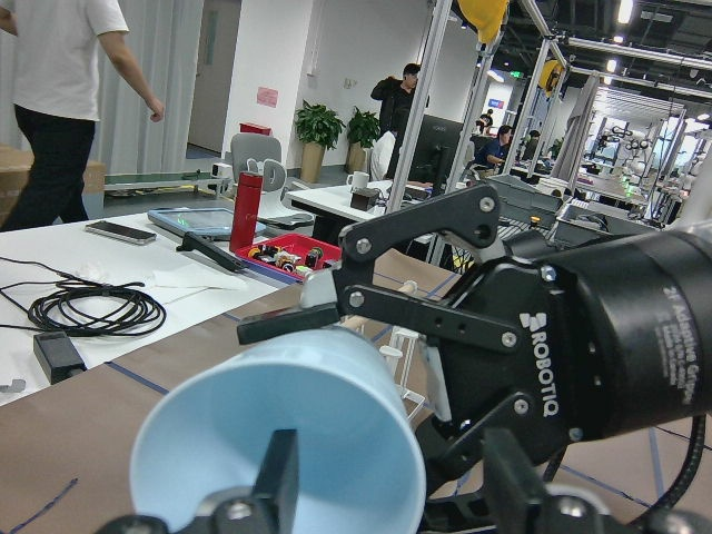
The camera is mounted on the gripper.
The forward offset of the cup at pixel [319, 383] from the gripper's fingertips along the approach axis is 33 millimetres.
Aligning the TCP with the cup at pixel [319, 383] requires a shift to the left.
